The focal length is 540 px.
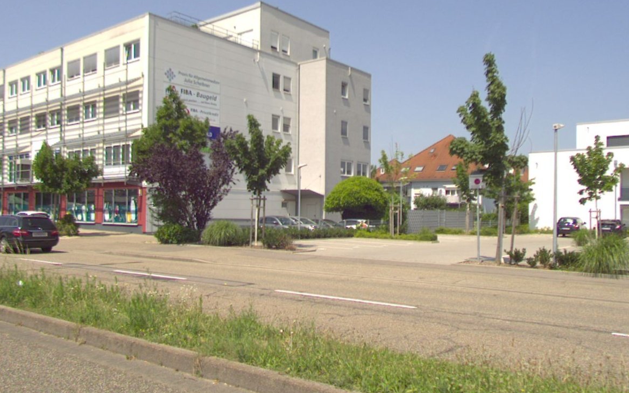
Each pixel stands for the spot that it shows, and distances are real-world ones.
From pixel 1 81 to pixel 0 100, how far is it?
68.4 inches

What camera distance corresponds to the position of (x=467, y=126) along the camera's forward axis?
16.6 meters

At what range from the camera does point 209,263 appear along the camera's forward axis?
57.2 ft

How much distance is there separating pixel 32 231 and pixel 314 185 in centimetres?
2814

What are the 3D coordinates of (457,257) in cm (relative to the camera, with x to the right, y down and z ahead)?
(499, 207, 1890)

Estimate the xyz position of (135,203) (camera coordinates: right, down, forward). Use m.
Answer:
(-12.02, 0.48, 35.78)

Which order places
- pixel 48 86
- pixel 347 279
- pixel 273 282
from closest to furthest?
pixel 273 282 → pixel 347 279 → pixel 48 86

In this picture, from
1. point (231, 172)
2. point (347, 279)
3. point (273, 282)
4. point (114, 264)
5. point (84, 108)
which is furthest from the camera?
point (84, 108)

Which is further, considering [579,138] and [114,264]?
[579,138]

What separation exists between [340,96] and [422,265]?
33.3 meters

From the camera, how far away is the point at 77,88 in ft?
133

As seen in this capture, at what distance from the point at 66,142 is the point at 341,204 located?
71.3 feet

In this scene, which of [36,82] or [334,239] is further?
[36,82]

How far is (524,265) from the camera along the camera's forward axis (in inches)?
607

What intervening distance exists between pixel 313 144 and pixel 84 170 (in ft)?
63.7

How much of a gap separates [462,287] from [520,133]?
5846mm

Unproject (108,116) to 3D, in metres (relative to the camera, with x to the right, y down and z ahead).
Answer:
(-14.63, -5.52, 37.86)

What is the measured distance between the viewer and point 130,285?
1132cm

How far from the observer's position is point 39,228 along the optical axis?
1986 centimetres

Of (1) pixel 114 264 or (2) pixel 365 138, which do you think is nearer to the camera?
(1) pixel 114 264

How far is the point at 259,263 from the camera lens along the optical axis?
17313 mm

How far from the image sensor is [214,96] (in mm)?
39710

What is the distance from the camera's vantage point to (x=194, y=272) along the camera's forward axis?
1472cm
